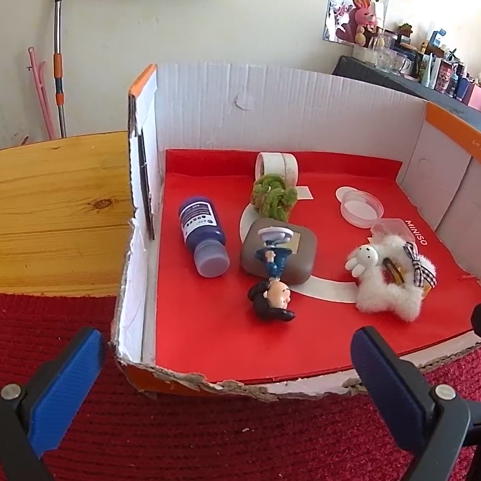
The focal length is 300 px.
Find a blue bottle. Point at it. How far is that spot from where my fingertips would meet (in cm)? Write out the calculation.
Where the fingertips would meet: pixel (226, 320), depth: about 13.1 cm
Blue bottle: pixel (203, 237), depth: about 18.6 cm
Ahead = object depth - fingertip depth = 18.6 - 13.1 = 5.5 cm
Right of the fingertips: about -1.5 cm
Down from the fingertips: about -3.8 cm
Total distance = sqrt(ahead^2 + right^2 + down^2) = sqrt(5.5^2 + (-1.5)^2 + (-3.8)^2) = 6.9 cm
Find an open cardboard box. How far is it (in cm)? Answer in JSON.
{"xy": [275, 101], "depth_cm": 24.1}
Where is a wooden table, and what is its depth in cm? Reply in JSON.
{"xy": [8, 208], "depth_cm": 24.0}
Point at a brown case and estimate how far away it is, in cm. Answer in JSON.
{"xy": [301, 265], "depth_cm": 17.9}
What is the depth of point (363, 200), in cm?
26.2
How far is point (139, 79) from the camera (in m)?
0.151
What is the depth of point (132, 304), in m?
0.131
